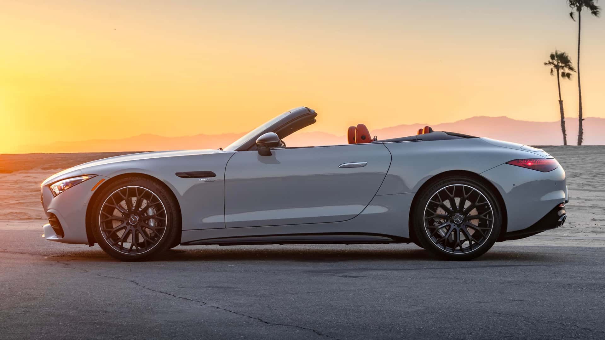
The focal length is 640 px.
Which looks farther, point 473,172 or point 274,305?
point 473,172

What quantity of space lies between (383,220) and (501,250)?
204 cm

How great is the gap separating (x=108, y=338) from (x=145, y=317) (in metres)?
0.48

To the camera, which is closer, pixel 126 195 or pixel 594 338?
pixel 594 338

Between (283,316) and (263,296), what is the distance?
0.62 m

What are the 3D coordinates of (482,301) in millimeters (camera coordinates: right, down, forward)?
(1240, 906, 4410)

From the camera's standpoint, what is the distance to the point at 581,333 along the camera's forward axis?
3.58 meters

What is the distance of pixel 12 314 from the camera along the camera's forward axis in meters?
4.07

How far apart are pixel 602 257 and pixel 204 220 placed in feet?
13.2

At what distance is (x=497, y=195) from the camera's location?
6.16m

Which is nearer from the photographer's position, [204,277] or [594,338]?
[594,338]

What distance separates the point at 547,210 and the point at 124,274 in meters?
3.97

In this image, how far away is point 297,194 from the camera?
19.9 feet

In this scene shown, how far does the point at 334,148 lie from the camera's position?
6234 mm

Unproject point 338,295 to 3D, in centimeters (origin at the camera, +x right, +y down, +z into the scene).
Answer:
(26, 91, 464)

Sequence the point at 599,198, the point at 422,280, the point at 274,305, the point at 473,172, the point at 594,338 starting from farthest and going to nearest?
the point at 599,198, the point at 473,172, the point at 422,280, the point at 274,305, the point at 594,338

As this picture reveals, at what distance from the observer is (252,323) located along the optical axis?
12.6 ft

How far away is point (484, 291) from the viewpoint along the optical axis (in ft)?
15.6

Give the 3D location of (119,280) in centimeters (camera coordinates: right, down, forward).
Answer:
(-151, 91, 528)

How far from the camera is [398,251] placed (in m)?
7.29

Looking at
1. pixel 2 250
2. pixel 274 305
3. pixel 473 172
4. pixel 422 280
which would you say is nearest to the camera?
pixel 274 305

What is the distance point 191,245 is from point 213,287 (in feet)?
10.8

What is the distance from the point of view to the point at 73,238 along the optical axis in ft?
20.5
